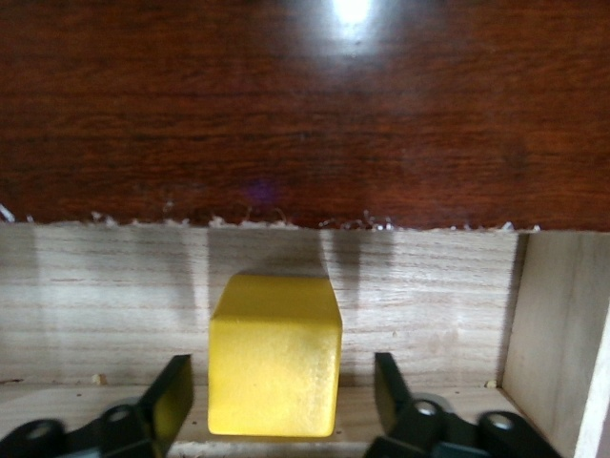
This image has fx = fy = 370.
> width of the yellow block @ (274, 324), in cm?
4.9 centimeters
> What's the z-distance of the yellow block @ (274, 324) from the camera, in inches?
5.4 inches
